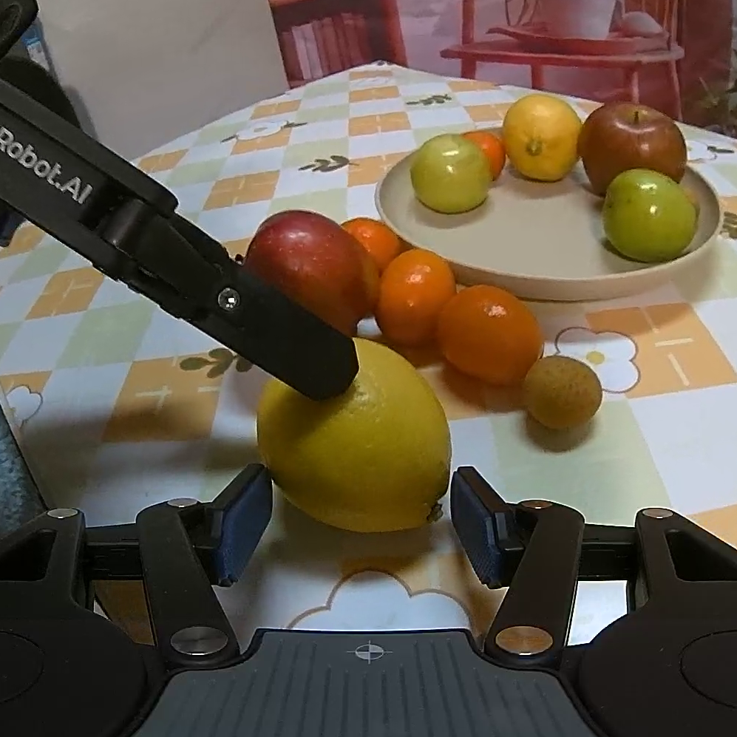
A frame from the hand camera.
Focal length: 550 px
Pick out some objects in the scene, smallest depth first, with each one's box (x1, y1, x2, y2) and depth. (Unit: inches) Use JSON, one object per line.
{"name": "yellow fruit", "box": [257, 338, 452, 533], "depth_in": 5.2}
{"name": "yellow fruit", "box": [522, 355, 603, 430], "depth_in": 7.1}
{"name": "orange tangerine", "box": [437, 285, 543, 387], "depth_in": 7.8}
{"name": "red apple", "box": [244, 210, 379, 336], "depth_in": 7.9}
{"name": "orange tangerine", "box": [376, 249, 457, 347], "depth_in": 8.8}
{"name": "green apple", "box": [602, 169, 698, 262], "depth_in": 9.1}
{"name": "orange tangerine", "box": [342, 217, 402, 273], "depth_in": 9.9}
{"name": "red apple", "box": [578, 102, 687, 197], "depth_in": 10.6}
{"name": "beige plate", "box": [376, 157, 721, 302], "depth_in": 11.1}
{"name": "green apple", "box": [410, 134, 492, 214], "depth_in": 11.6}
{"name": "yellow fruit", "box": [502, 94, 582, 181], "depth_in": 11.7}
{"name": "orange tangerine", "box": [463, 130, 506, 179], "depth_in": 12.8}

